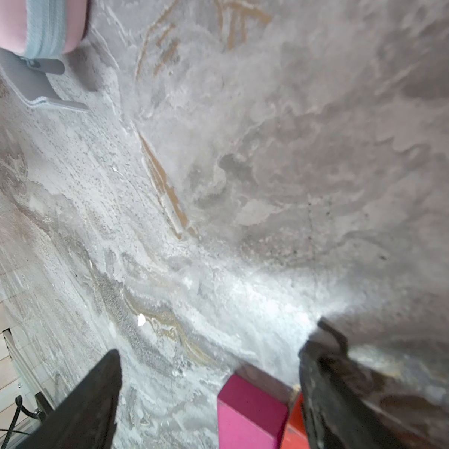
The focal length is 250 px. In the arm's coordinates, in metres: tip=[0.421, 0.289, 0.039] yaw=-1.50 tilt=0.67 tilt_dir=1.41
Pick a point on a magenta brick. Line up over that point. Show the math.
Magenta brick: pixel (252, 415)
Going straight down, the gripper lands at: (248, 326)
Offset right in the image ≈ 0.011 m
Offset up in the image ≈ -0.030 m
Image right, in the arm's axes = (cos(yaw), sin(yaw)) = (cos(-1.50), sin(-1.50)) = (0.071, -0.997)
Image up, in the arm's axes = (-sin(yaw), cos(yaw)) = (0.997, 0.071)
Move = offset right * image right + offset up * image up = 0.011 * (0.071, -0.997) + (-0.030) * (0.997, 0.071) = (-0.029, -0.013) m
Target = tip + move = (0.421, 0.289) + (-0.029, -0.013) = (0.392, 0.276) m
Distance to move = sqrt((-0.029)^2 + (-0.013)^2) = 0.032 m
Lined up before moving (within 0.02 m)? 0.032 >= 0.02, so no
